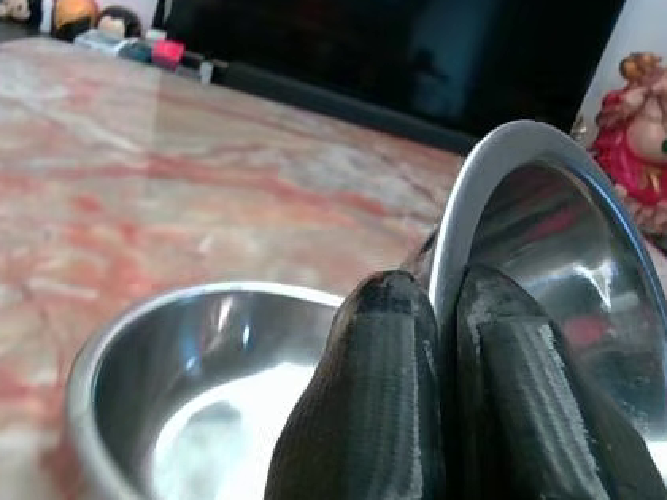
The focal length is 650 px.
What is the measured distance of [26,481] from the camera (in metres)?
0.243

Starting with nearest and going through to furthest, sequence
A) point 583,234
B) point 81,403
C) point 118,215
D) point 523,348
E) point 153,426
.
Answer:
1. point 523,348
2. point 583,234
3. point 81,403
4. point 153,426
5. point 118,215

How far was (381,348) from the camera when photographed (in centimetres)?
6.8

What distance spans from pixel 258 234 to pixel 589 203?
35.6 centimetres

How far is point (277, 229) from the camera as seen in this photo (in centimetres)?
51.7

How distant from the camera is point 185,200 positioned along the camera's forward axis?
20.52 inches

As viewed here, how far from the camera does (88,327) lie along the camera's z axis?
13.24 inches

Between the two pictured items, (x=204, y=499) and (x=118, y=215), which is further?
(x=118, y=215)

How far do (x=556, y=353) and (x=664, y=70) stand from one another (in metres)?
1.757

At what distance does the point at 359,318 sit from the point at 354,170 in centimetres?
66.5

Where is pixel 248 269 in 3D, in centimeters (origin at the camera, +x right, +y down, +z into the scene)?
(-5.6, 1.3, 44.1)

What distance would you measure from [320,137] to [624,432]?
0.783m

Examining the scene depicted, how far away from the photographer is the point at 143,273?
40.1cm

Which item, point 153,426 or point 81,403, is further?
point 153,426

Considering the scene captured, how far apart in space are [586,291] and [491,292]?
0.106m

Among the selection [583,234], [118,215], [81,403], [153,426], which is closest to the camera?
[583,234]

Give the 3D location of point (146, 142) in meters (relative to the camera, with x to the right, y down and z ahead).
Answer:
(-0.175, -0.103, 0.626)

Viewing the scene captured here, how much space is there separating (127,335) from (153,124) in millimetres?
456

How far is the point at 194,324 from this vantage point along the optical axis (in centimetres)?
29.7

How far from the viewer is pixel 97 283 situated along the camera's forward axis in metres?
0.377

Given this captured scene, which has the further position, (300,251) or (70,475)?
(300,251)

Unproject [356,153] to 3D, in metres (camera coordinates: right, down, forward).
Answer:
(0.030, -0.121, 0.803)

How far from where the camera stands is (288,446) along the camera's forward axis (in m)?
0.067
